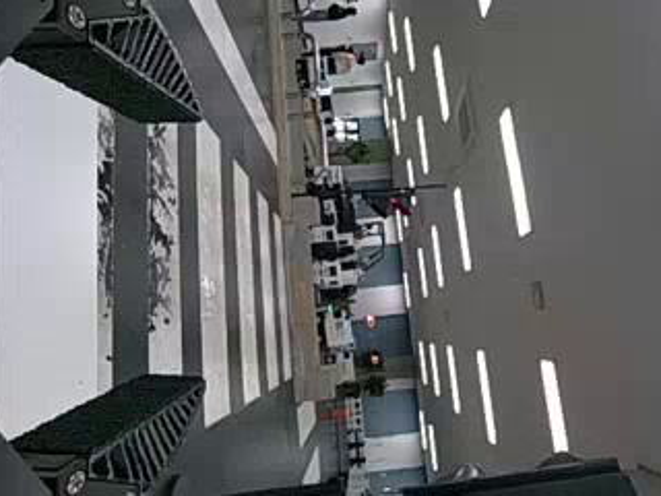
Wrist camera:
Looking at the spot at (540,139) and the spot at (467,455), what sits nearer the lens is the spot at (540,139).
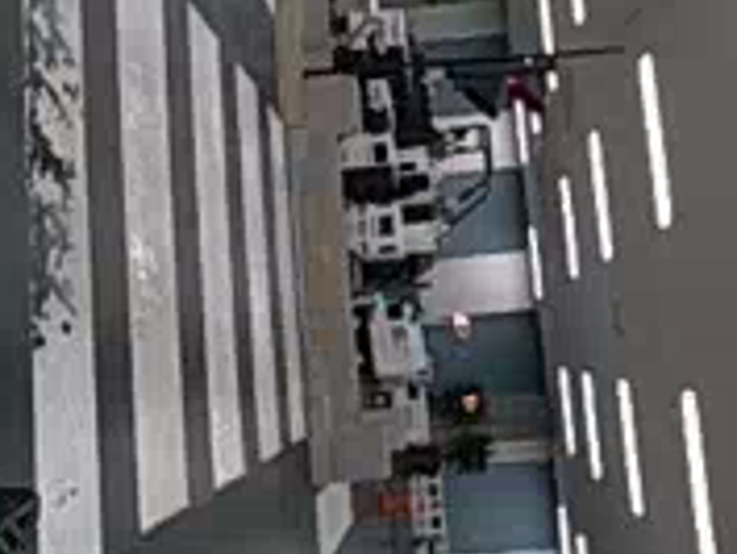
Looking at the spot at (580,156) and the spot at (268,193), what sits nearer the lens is the spot at (268,193).
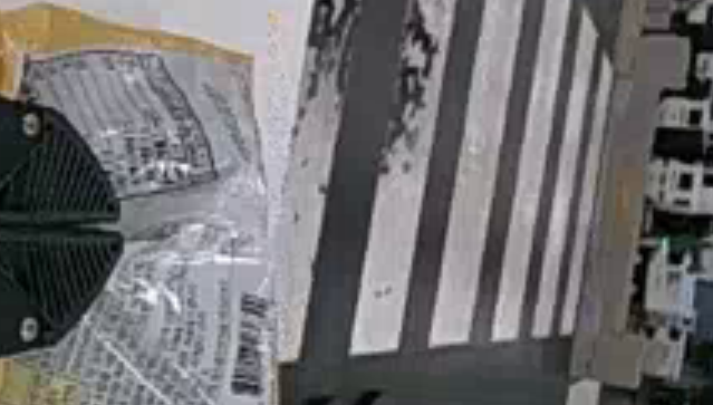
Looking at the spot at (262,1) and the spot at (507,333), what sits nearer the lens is the spot at (262,1).
